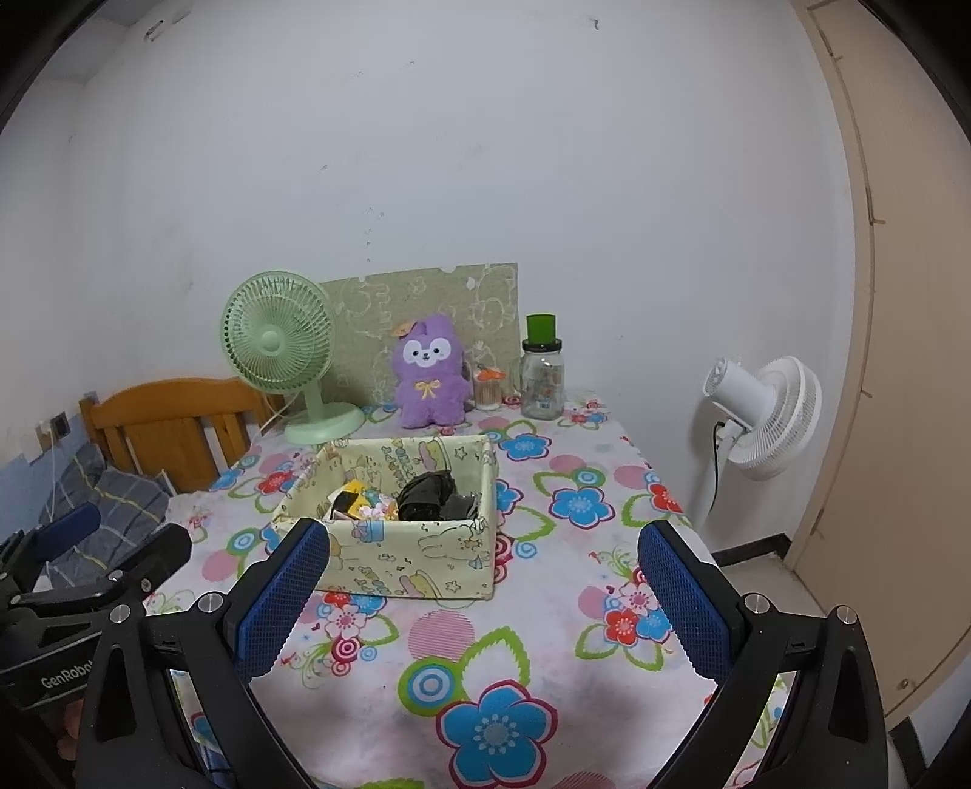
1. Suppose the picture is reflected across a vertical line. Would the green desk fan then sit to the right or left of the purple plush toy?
right
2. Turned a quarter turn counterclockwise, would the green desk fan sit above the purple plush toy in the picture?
no
